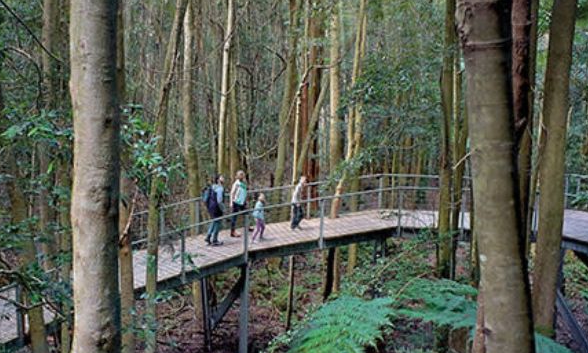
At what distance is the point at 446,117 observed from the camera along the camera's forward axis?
6659 millimetres

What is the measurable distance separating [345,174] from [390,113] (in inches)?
55.7

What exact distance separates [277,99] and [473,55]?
19444 mm

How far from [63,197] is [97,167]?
9.08ft

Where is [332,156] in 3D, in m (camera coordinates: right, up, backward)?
(0.86, 0.47, -12.41)

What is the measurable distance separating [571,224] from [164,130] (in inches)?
341

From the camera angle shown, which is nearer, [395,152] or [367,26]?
[367,26]

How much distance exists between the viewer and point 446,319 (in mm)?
2398

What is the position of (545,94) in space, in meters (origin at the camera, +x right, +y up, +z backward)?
(1.74, 0.57, -3.87)

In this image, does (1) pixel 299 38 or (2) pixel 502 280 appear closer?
(2) pixel 502 280

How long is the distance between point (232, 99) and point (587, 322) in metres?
9.56

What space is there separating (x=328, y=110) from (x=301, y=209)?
3.32 m

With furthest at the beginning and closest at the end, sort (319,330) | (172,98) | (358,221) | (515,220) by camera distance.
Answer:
(172,98) → (358,221) → (319,330) → (515,220)

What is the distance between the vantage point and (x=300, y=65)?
14.6m

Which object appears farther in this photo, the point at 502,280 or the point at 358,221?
the point at 358,221

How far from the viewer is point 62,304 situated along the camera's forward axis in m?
3.41

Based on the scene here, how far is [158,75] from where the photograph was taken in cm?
1555

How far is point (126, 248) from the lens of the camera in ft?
18.0

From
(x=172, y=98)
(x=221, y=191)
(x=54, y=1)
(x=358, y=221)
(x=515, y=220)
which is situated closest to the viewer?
(x=515, y=220)

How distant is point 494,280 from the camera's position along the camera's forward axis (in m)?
1.35

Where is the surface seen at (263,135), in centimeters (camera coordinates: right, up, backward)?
(-126, 160, -2015)

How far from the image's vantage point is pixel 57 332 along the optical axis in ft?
20.8

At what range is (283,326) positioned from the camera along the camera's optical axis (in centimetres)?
1206
